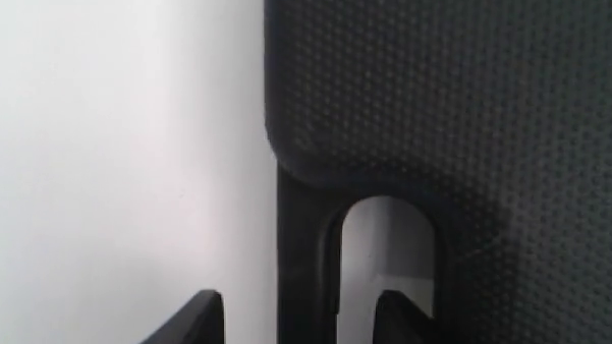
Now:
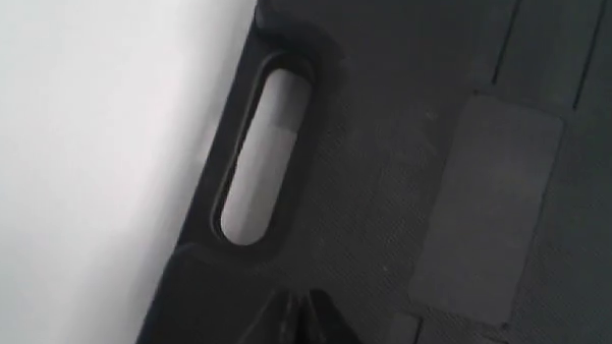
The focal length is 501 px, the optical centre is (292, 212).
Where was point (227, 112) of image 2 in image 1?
[290, 331]
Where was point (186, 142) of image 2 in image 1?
[249, 337]
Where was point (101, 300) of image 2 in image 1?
out of view
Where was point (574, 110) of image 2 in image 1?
out of view
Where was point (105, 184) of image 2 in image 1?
out of view
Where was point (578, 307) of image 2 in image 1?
out of view
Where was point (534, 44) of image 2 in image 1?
out of view
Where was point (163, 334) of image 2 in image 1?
out of view
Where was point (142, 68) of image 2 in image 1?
[149, 236]
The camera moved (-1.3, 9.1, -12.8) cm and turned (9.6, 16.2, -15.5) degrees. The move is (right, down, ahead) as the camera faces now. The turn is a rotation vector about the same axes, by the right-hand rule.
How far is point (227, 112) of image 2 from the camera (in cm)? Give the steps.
In image 1: (290, 331)
Lens distortion: small
Corrected for the turn = (290, 331) rotated by (-9.6, -16.2, 15.5) degrees = (93, 407)
Disparity in y = 407 - 112 = 295 px
Pixels from centre = 407 - 212 = 195 px
Depth = (focal length * move down - pixels from centre * move ahead) / disparity = (501 * 9.1 - 195 * (-12.8)) / 295 = (4559.1 - (-2496)) / 295 = 7055.1 / 295 = 23.9 cm
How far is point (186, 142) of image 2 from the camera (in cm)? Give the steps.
In image 1: (249, 337)
Lens distortion: small
Corrected for the turn = (249, 337) rotated by (-9.6, -16.2, 15.5) degrees = (43, 405)
Disparity in y = 405 - 142 = 263 px
Pixels from centre = 405 - 212 = 193 px
Depth = (focal length * move down - pixels from centre * move ahead) / disparity = (501 * 9.1 - 193 * (-12.8)) / 263 = (4559.1 - (-2470.4)) / 263 = 7029.5 / 263 = 26.7 cm
